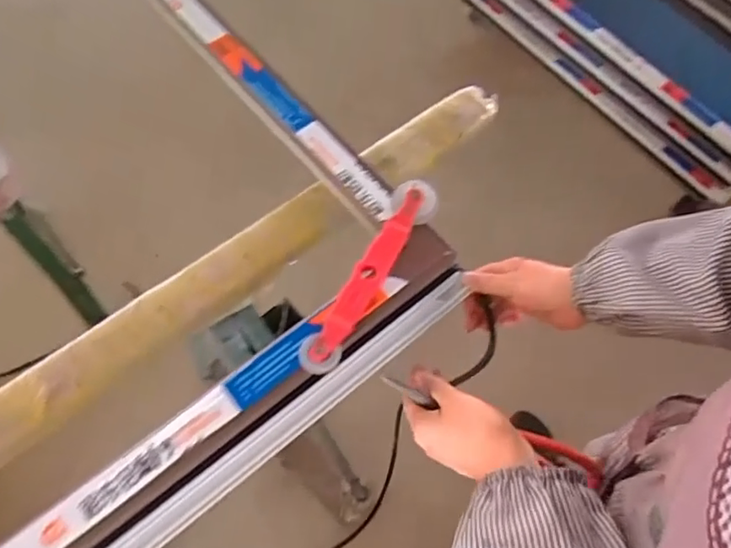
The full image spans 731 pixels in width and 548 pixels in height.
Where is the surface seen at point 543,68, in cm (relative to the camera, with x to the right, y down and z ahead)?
(51.3, -59.1, 167.8)

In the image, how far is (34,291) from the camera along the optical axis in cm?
140.9

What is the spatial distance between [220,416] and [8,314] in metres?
1.22

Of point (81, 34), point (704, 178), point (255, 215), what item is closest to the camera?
point (81, 34)

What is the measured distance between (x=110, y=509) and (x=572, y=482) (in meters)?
0.33

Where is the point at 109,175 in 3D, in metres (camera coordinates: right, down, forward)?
(-0.769, -0.295, 1.759)

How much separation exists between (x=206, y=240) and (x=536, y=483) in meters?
1.83

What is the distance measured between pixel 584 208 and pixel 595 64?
17.73 inches

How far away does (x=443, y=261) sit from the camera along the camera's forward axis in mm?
536

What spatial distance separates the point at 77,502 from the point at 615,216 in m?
1.75

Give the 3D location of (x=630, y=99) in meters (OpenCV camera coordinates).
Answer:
(0.715, -0.472, 1.571)

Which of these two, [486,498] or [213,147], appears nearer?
[486,498]

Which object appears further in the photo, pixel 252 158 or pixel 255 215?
pixel 255 215

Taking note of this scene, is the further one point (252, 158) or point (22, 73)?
point (252, 158)

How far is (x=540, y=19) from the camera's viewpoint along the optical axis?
1578 millimetres

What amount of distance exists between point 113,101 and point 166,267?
2.310 ft

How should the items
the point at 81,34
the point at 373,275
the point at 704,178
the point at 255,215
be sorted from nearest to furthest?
the point at 373,275 → the point at 81,34 → the point at 704,178 → the point at 255,215

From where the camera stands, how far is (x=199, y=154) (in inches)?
71.12

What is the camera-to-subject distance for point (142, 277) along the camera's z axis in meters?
2.05

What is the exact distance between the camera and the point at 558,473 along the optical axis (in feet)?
1.36

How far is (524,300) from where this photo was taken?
55.5 centimetres

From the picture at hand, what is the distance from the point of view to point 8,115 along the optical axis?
144.6 cm

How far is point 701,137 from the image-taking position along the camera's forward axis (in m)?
1.54
